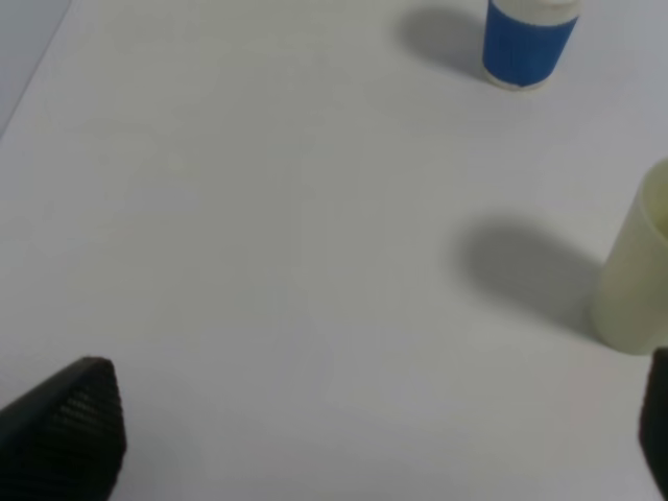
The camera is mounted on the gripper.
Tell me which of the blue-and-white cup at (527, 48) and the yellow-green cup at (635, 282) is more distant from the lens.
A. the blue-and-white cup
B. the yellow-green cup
A
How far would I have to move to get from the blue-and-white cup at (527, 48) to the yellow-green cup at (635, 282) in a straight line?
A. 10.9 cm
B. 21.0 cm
B
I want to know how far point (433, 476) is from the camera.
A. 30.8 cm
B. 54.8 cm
A
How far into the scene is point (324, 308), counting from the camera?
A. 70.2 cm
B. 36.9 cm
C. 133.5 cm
B
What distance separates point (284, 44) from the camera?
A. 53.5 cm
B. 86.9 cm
A
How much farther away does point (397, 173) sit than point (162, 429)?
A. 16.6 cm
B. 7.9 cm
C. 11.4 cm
C
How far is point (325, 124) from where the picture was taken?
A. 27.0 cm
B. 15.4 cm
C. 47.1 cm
C
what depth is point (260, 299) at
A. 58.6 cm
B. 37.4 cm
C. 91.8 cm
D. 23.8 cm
B
